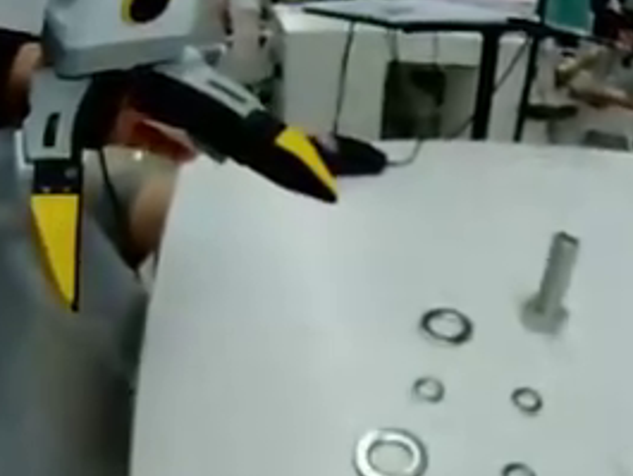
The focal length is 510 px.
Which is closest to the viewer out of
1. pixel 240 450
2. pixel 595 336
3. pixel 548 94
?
pixel 240 450

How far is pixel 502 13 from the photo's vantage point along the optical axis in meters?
0.707

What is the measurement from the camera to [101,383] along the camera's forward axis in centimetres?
27.8

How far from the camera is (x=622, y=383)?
0.869 feet

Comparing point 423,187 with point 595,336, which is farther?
point 423,187

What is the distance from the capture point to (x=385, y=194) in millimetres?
496

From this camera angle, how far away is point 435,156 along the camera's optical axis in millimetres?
598

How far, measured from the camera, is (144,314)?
35.5 centimetres

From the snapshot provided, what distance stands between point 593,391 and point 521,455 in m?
0.076

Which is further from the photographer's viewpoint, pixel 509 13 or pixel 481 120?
pixel 481 120

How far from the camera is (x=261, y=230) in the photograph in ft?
1.419

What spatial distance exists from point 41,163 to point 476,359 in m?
0.260

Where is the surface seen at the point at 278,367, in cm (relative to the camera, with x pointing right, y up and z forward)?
(-2.3, -7.4, 28.8)

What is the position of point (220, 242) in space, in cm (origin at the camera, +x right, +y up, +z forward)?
(-7.9, -0.2, 41.7)

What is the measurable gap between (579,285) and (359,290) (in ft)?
0.575

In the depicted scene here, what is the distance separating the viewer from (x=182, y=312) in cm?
33.6

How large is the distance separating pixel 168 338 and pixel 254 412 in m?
0.088

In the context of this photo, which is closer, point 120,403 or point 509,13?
point 120,403

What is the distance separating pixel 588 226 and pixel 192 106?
38.5 centimetres

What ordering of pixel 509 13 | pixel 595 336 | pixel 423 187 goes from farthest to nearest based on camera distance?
pixel 509 13
pixel 423 187
pixel 595 336

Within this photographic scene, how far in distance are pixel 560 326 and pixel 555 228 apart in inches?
6.46

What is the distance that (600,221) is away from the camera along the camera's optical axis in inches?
18.26

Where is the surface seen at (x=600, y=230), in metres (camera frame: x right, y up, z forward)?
(0.276, 0.017, 0.445)
